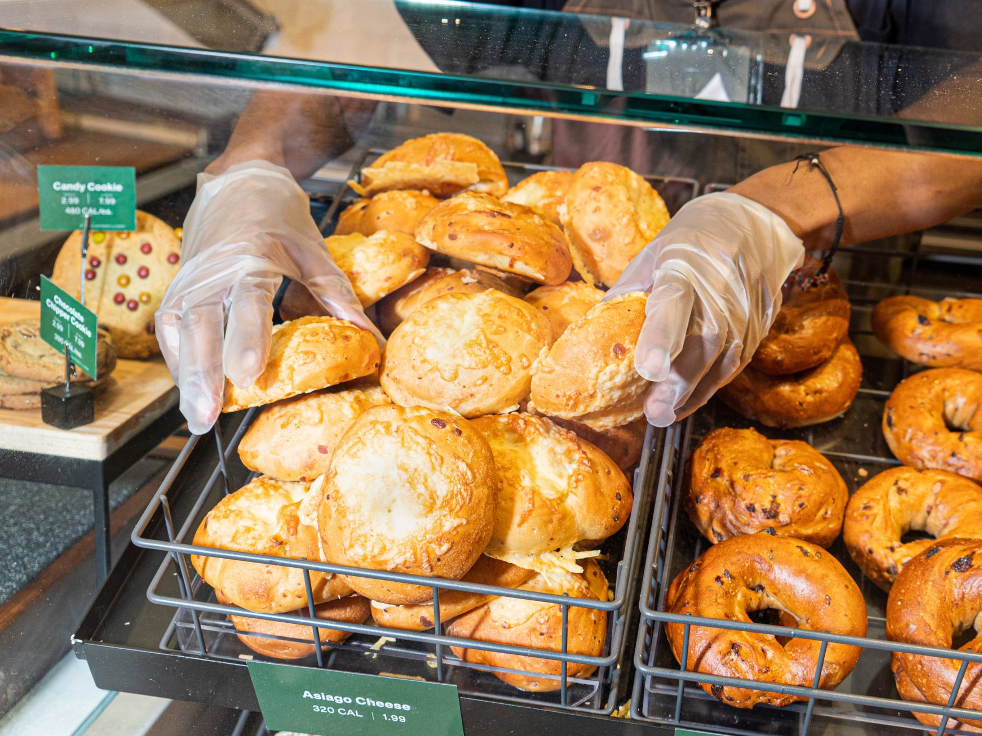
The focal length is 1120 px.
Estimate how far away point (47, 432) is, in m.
0.732
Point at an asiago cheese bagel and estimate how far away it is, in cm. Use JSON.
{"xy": [407, 500], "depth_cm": 51.9}
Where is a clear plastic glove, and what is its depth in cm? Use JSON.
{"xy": [240, 282], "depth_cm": 63.1}
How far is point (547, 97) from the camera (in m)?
0.538
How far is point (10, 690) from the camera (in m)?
0.719
